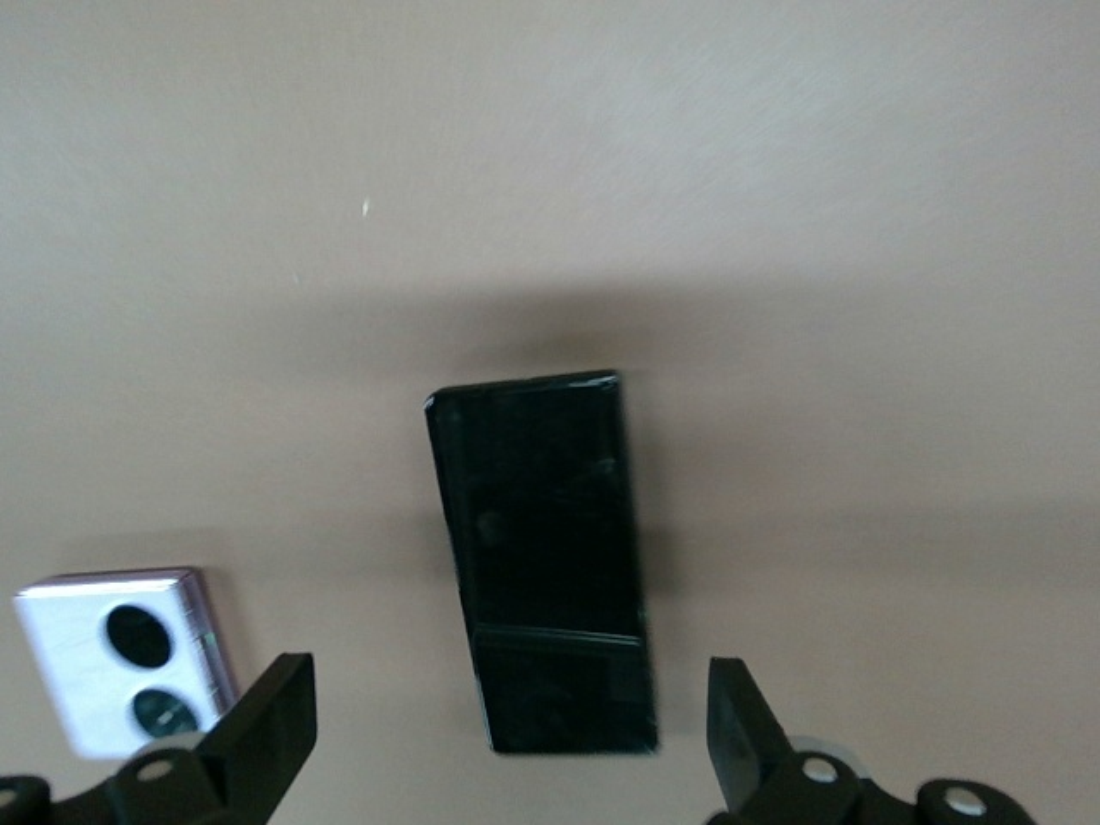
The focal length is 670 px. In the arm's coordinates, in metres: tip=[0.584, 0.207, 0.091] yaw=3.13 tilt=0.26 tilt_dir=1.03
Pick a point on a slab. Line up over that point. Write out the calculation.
Slab: pixel (542, 550)
Where the gripper would land: (554, 528)
Gap right in the picture ≈ -0.005 m
Gap up in the picture ≈ -0.010 m
Picture right, in the arm's axes = (cos(yaw), sin(yaw)) = (cos(3.13), sin(3.13)) = (-1.000, 0.012)
Picture up, in the arm's axes = (-sin(yaw), cos(yaw)) = (-0.012, -1.000)
Move = gap right × picture right + gap up × picture up = -0.005 × (-1.000, 0.012) + (-0.010) × (-0.012, -1.000) = (0.005, 0.010) m
Goal = tip + move = (0.584, 0.207) + (0.005, 0.010) = (0.589, 0.217) m
Distance to move = √(0.005² + 0.010²) = 0.011 m
Lined up already (within 0.02 m)? 0.011 < 0.02, so yes
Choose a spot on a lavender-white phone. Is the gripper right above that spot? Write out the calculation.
Lavender-white phone: pixel (126, 664)
Where the gripper would land: (554, 528)
Gap right in the picture ≈ -0.186 m
Gap up in the picture ≈ -0.072 m
Picture right, in the arm's axes = (cos(yaw), sin(yaw)) = (cos(3.13), sin(3.13)) = (-1.000, 0.012)
Picture up, in the arm's axes = (-sin(yaw), cos(yaw)) = (-0.012, -1.000)
Move = gap right × picture right + gap up × picture up = -0.186 × (-1.000, 0.012) + (-0.072) × (-0.012, -1.000) = (0.187, 0.070) m
Goal = tip + move = (0.584, 0.207) + (0.187, 0.070) = (0.771, 0.277) m
Distance to move = √(0.187² + 0.070²) = 0.200 m
Lined up (within 0.02 m)? 0.200 ≥ 0.02, so no
